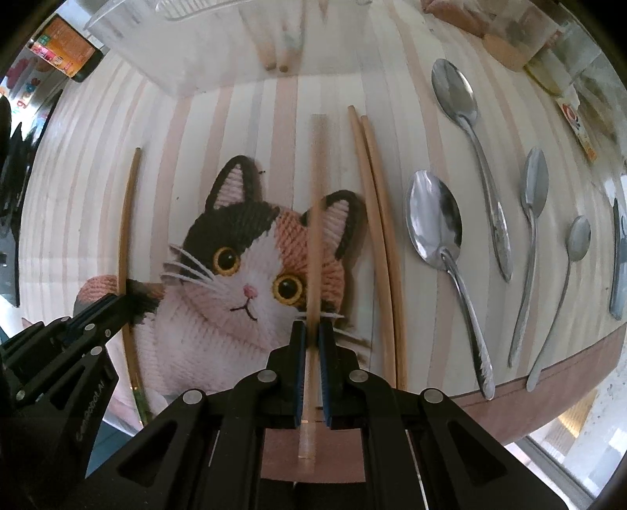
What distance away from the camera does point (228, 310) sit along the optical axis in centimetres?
13.2

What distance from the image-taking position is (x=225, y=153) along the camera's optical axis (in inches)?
5.20

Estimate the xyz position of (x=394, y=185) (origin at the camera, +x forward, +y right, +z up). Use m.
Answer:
(0.127, 0.047, 0.046)

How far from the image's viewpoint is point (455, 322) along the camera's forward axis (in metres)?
0.12

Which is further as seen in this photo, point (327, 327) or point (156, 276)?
point (156, 276)

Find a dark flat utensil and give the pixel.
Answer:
[618, 267]

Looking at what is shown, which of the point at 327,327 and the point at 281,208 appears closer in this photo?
the point at 327,327

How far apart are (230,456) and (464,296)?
0.14 meters

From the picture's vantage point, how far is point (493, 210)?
0.12 meters

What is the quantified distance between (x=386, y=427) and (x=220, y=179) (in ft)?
0.48

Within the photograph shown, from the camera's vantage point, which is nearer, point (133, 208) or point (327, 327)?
point (327, 327)

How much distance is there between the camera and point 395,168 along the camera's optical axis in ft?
0.41

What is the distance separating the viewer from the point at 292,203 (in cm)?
13.0

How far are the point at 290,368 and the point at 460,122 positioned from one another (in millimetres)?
179

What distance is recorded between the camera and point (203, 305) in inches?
5.22

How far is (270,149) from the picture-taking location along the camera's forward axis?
0.13 m

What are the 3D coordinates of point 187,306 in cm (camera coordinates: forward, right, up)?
(13.3, -7.6, -2.4)

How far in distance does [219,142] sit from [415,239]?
132 mm
